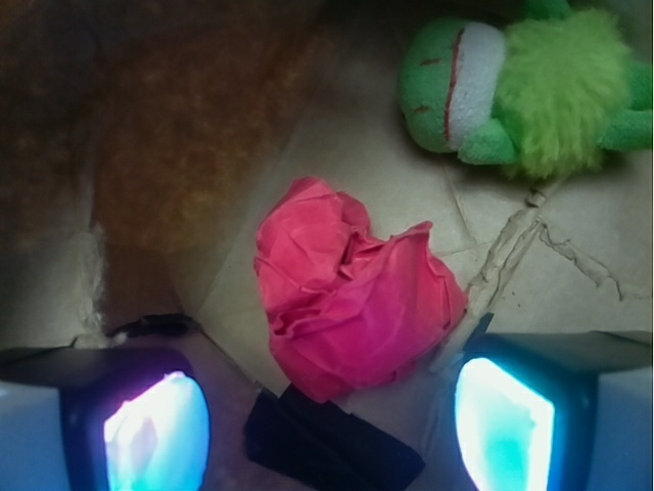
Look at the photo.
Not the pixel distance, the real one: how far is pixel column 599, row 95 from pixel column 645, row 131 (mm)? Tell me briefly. A string stretched from pixel column 599, row 95 to pixel column 645, row 131 would measure 16 mm.
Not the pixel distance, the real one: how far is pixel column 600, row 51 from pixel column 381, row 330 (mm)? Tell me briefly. A string stretched from pixel column 600, row 51 to pixel column 381, row 330 would measure 86 mm.
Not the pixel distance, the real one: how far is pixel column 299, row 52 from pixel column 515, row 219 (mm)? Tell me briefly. A string stretched from pixel column 299, row 52 to pixel column 515, row 219 would measure 97 mm.
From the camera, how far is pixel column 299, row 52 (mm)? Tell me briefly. The distance from the camera to pixel column 299, row 52 is 125 mm.
